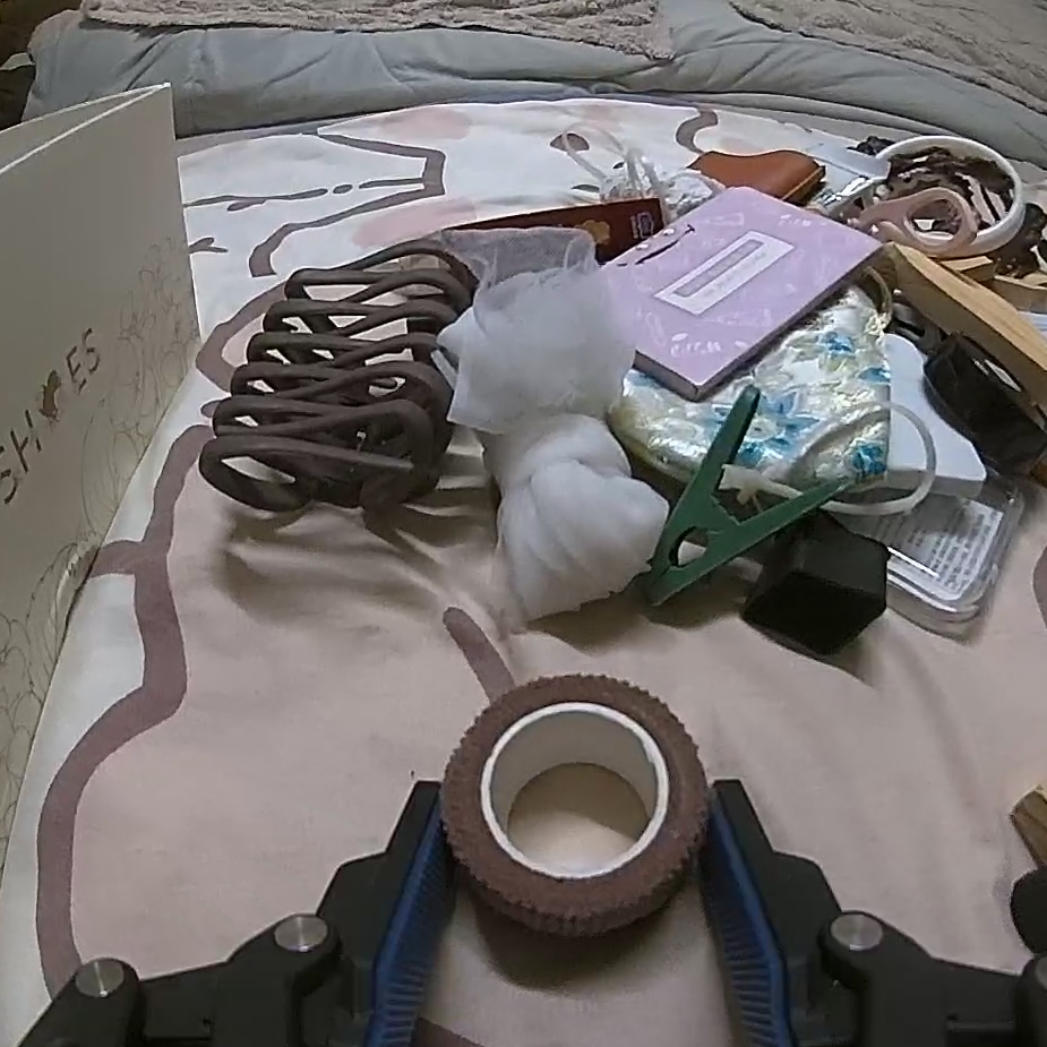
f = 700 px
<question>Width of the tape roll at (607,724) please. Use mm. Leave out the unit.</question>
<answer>41</answer>
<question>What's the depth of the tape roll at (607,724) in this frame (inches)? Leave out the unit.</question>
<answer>4.5</answer>
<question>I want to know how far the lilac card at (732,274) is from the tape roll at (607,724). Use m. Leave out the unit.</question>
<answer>0.152</answer>
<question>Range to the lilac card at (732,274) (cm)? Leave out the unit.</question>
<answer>19.1</answer>
